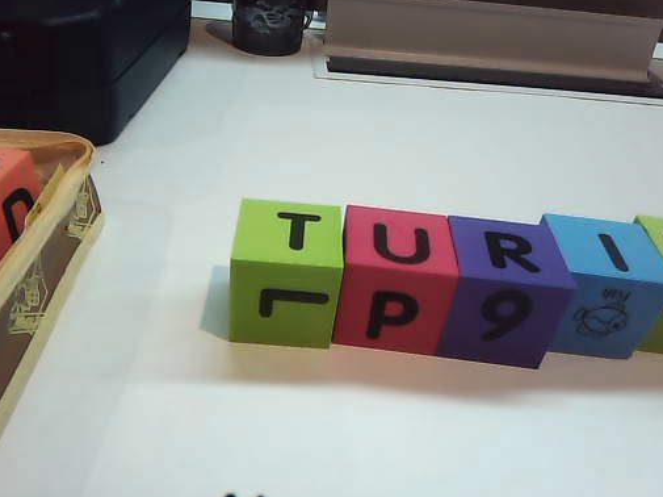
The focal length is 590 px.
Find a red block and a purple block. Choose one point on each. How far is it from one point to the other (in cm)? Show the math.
Red block: pixel (402, 272), depth ≈ 25.8 cm
Purple block: pixel (516, 288), depth ≈ 25.8 cm
Gap across the image ≈ 5.0 cm
Depth gap = 25.8 − 25.8 = 0.0 cm
Distance = √(gap across the image² + depth gap²) = √(5.0² + 0.0²) = 5.0 cm
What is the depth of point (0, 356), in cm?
23.4
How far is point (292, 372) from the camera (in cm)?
27.1
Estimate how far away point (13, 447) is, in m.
0.230
